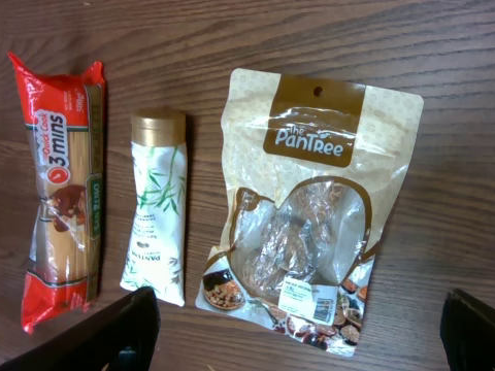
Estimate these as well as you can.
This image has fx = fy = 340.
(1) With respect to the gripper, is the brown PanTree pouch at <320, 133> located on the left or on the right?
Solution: From what I can see, right.
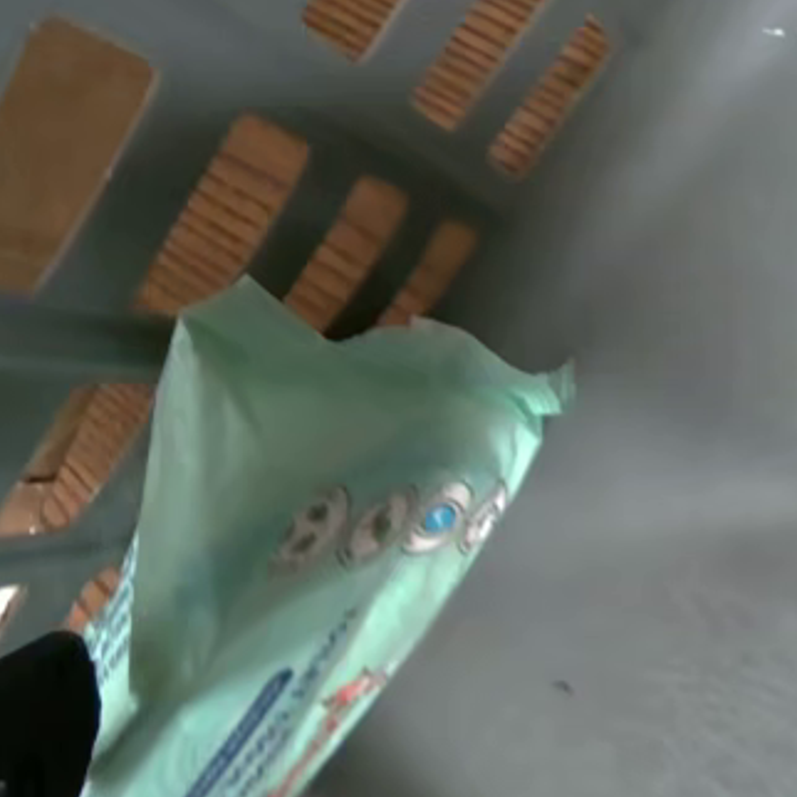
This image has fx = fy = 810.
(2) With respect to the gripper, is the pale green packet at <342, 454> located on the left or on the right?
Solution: From what I can see, left.
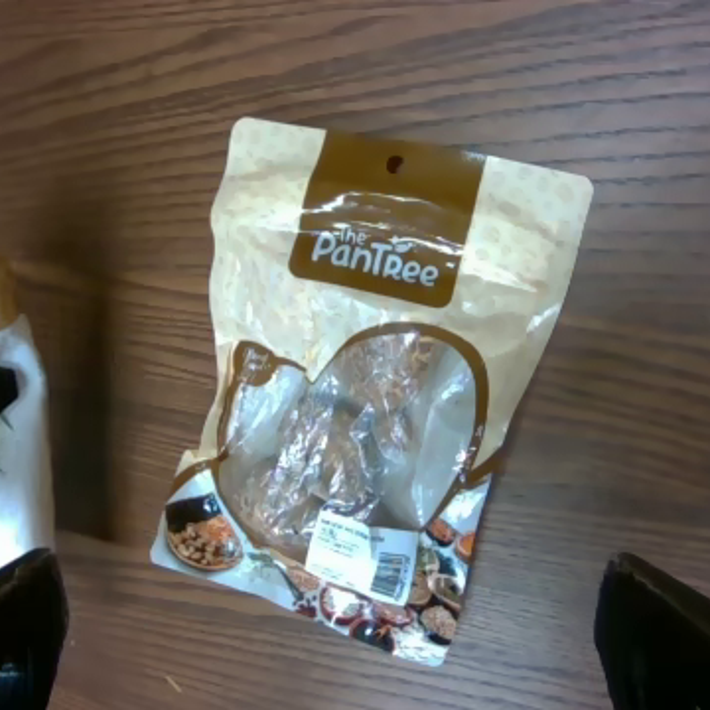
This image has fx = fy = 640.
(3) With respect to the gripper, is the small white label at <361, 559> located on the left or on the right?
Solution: From what I can see, right.
